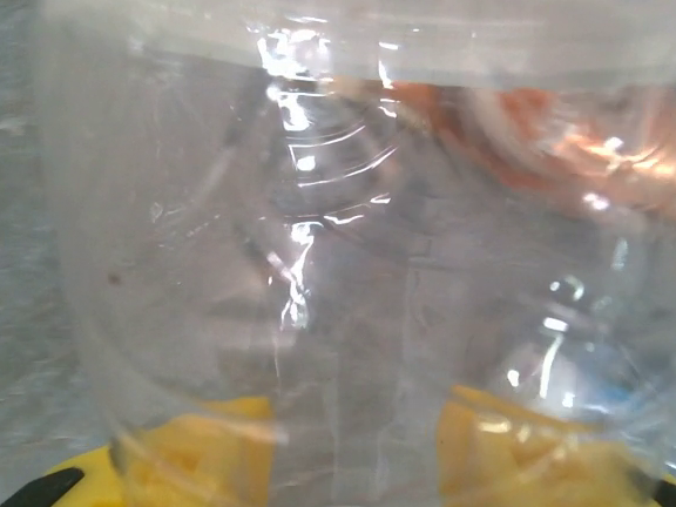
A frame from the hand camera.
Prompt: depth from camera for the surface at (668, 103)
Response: Relative to the camera, the surface at (668, 103) sits at a depth of 21.6 cm.

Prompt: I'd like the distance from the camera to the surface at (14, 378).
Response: The depth of the surface at (14, 378) is 17.9 cm.

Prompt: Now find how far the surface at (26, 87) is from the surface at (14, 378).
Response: Straight-line distance, the surface at (14, 378) to the surface at (26, 87): 12.4 cm.

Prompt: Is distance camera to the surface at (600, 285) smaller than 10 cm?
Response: nope

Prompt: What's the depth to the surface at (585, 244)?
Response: Relative to the camera, the surface at (585, 244) sits at a depth of 20.3 cm.

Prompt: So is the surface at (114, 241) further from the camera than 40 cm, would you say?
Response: nope

